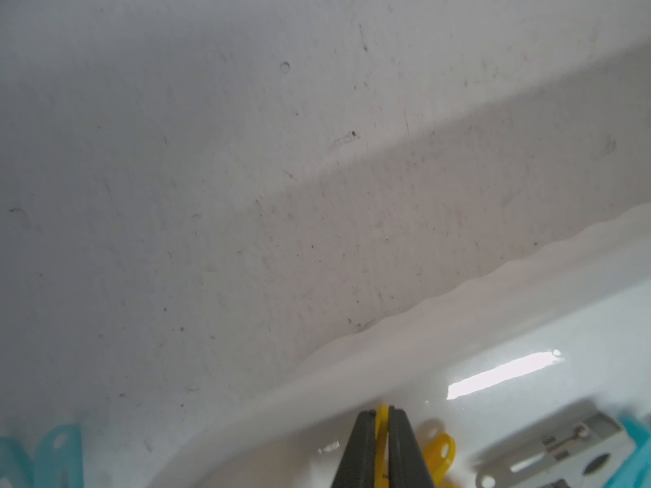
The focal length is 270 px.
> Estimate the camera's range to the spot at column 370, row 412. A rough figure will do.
3 in
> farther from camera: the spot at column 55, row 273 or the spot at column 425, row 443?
the spot at column 55, row 273
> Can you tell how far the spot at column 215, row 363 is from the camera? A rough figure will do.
4 in
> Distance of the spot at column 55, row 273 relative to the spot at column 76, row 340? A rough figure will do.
1 in
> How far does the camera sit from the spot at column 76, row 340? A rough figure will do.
5 in
